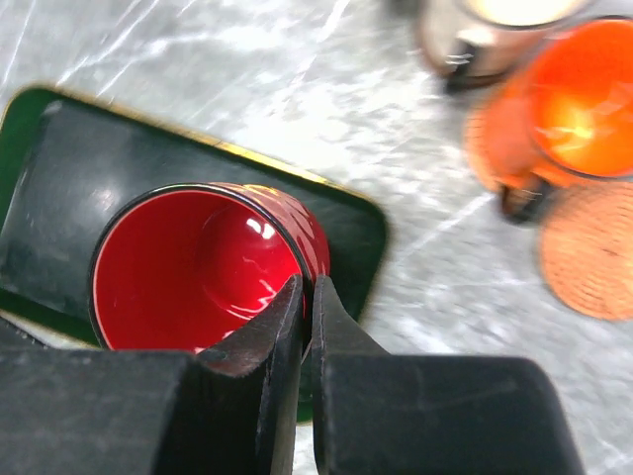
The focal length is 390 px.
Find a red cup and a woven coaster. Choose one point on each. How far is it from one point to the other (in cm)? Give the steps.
Red cup: pixel (192, 259), depth ≈ 20.0 cm
Woven coaster: pixel (587, 228), depth ≈ 29.6 cm
Difference across the image ≈ 27.1 cm
Depth difference = 29.6 - 20.0 = 9.6 cm
Straight-line distance = sqrt(difference across the image^2 + depth difference^2) = sqrt(27.1^2 + 9.6^2) = 28.8 cm
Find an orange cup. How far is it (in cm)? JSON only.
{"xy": [557, 131], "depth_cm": 29.0}
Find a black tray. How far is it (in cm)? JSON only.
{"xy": [77, 153], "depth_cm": 31.7}
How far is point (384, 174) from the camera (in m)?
0.308
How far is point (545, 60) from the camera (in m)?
0.217
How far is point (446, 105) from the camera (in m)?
0.304
